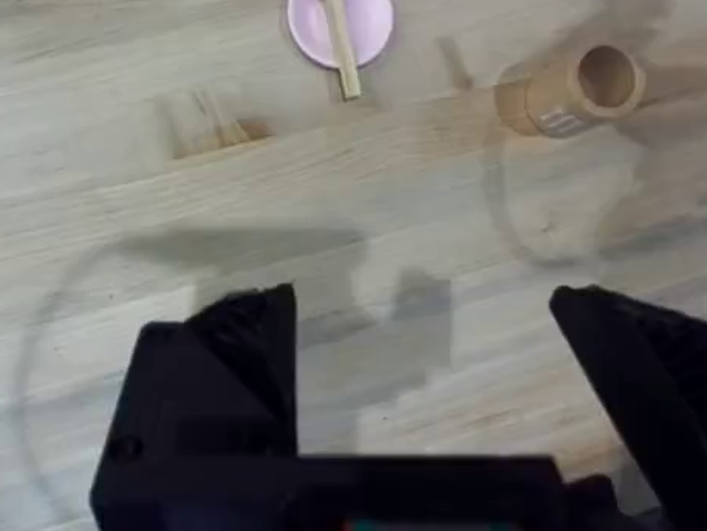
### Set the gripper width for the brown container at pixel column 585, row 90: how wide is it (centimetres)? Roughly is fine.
Roughly 5 cm.

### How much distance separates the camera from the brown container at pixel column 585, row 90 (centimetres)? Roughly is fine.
The depth is 42 cm.

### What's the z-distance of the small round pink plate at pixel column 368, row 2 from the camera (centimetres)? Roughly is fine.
Close to 42 cm.

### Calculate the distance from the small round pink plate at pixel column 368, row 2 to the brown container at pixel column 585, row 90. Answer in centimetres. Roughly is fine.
That's roughly 18 cm.

